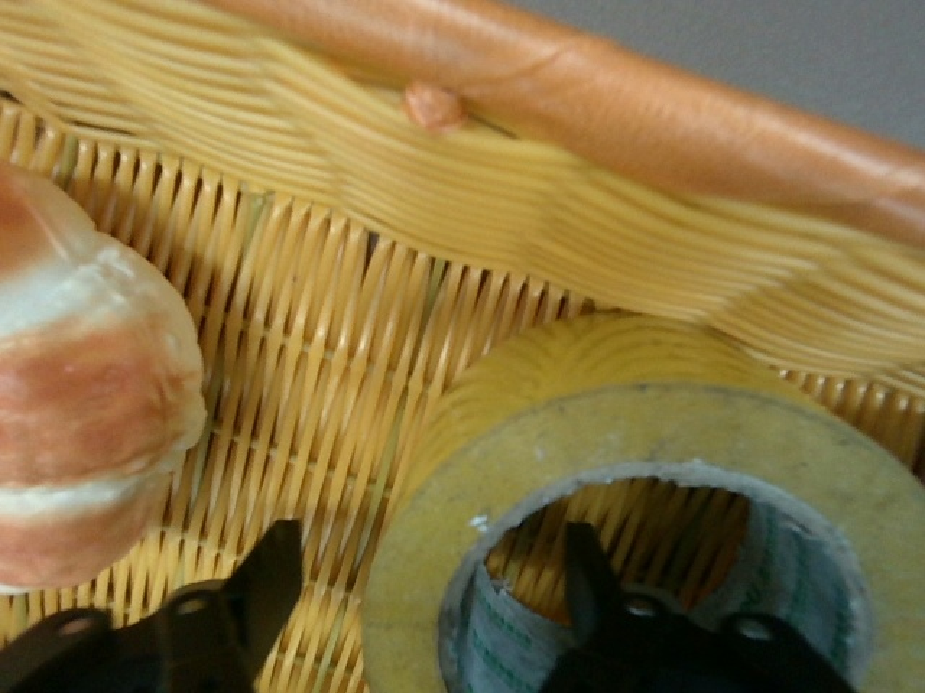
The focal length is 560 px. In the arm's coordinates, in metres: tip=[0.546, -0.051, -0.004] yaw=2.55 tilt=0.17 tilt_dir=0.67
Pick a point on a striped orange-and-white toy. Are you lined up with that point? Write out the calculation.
Striped orange-and-white toy: pixel (87, 433)
Where the gripper would land: (431, 564)
Offset right in the image ≈ -0.056 m
Offset up in the image ≈ 0.062 m
Image right, in the arm's axes = (cos(yaw), sin(yaw)) = (cos(2.55), sin(2.55)) = (-0.830, 0.558)
Image up, in the arm's axes = (-sin(yaw), cos(yaw)) = (-0.558, -0.830)
Move = offset right × image right + offset up × image up = -0.056 × (-0.830, 0.558) + 0.062 × (-0.558, -0.830) = (0.012, -0.083) m
New position = tip + move = (0.546, -0.051) + (0.012, -0.083) = (0.558, -0.134) m
Length of the move = √(0.012² + (-0.083)²) = 0.084 m
Lined up (within 0.02 m)? 0.084 ≥ 0.02, so no
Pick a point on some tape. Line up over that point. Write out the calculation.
Tape: pixel (635, 419)
Where the gripper would land: (431, 564)
Offset right in the image ≈ 0.042 m
Offset up in the image ≈ 0.067 m
Image right, in the arm's axes = (cos(yaw), sin(yaw)) = (cos(2.55), sin(2.55)) = (-0.830, 0.558)
Image up, in the arm's axes = (-sin(yaw), cos(yaw)) = (-0.558, -0.830)
Move = offset right × image right + offset up × image up = 0.042 × (-0.830, 0.558) + 0.067 × (-0.558, -0.830) = (-0.072, -0.032) m
New position = tip + move = (0.546, -0.051) + (-0.072, -0.032) = (0.474, -0.083) m
Length of the move = √((-0.072)² + (-0.032)²) = 0.079 m
Lined up to begin with (within 0.02 m)? 0.079 ≥ 0.02, so no
